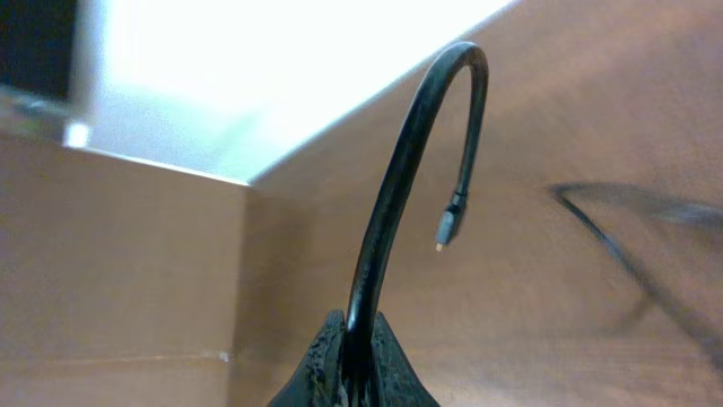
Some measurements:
**Question:** Is distance camera to the point at (122, 219) smaller than 53 centimeters?
**Answer:** no

**Question:** distance camera the point at (601, 18)
(in cm) Reply in plain English.
**Answer:** The distance from the camera to the point at (601, 18) comes out to 34.9 centimeters.

**Question:** Tell me by how much the point at (209, 165) is farther from the camera than the point at (209, 60). (in cm) Reply in plain English.
**Answer:** The depth gap between the point at (209, 60) and the farther point at (209, 165) is 32.9 centimeters.

**Question:** distance from camera to the point at (660, 132)? (in cm) Reply in plain English.
**Answer:** The point at (660, 132) has a depth from the camera of 29.4 centimeters.

**Question:** Relative to the camera, is the point at (501, 128) farther off than the point at (379, 132)?
**Answer:** no

**Question:** How far do you reckon the point at (379, 132) is from the point at (601, 18)? (in cm) Reply in plain English.
**Answer:** The point at (379, 132) and the point at (601, 18) are 31.3 centimeters apart.

